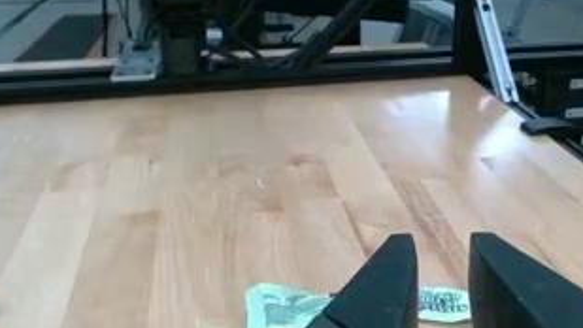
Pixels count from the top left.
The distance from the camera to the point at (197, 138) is 62.8 cm.
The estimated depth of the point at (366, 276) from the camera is 8.8 cm.
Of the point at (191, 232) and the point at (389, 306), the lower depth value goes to the point at (389, 306).
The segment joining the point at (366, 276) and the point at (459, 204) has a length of 41.0 cm.
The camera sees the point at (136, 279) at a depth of 41.7 cm.
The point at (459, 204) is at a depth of 47.8 cm.
